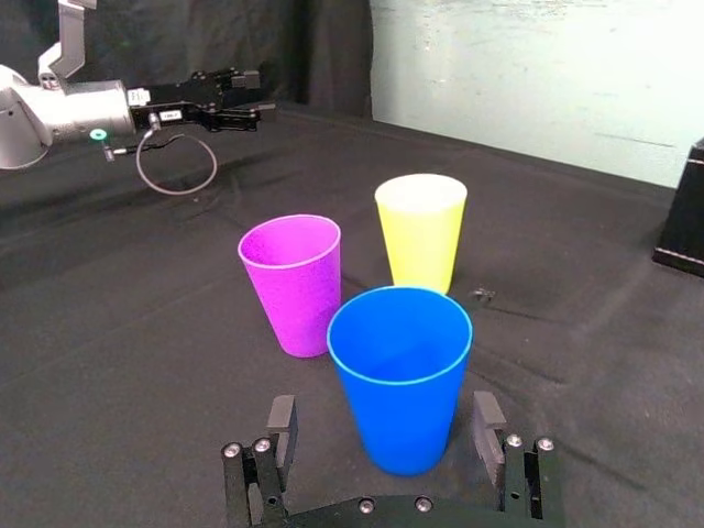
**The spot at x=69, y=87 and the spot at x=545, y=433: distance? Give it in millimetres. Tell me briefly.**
Just about 502 mm.

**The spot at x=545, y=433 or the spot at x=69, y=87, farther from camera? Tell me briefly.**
the spot at x=69, y=87

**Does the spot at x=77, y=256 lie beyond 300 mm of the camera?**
yep

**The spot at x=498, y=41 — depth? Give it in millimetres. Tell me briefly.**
793 mm.

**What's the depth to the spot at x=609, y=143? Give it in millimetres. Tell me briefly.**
714 mm or so.

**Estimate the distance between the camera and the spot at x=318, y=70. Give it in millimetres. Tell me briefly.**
Maybe 969 mm.

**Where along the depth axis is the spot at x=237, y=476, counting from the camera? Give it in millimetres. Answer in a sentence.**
It's roughly 145 mm from the lens.

